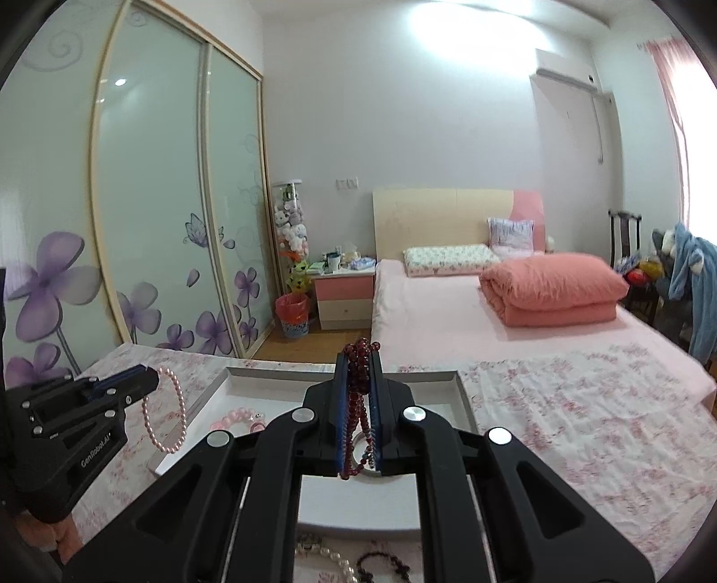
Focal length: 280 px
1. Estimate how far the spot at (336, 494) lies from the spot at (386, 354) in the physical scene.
80.1 cm.
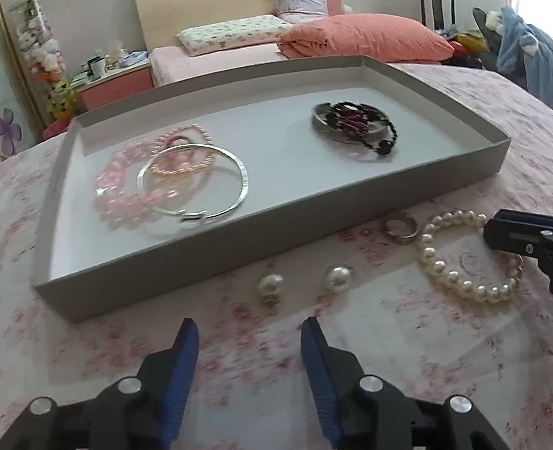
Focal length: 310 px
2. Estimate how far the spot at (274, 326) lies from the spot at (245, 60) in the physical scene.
148.0 cm.
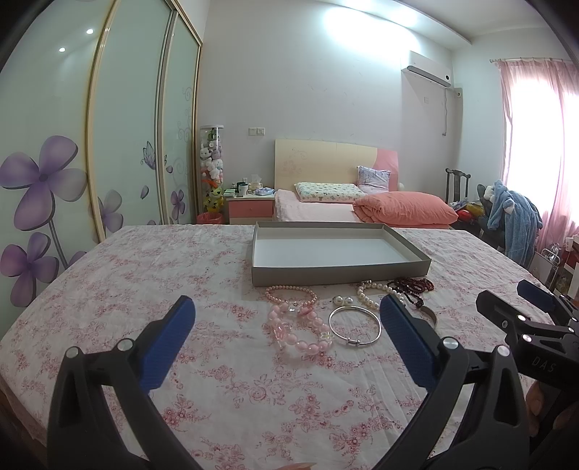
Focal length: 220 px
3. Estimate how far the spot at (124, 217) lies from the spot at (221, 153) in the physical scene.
132.1 cm.
